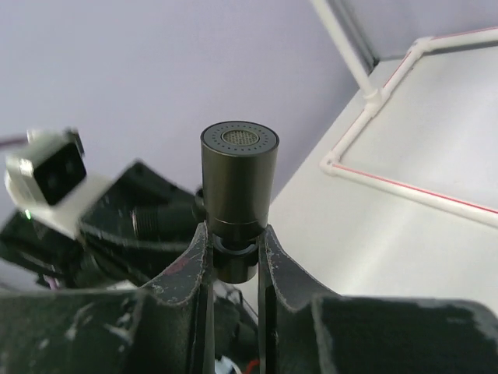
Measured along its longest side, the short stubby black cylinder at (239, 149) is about 48 millimeters.
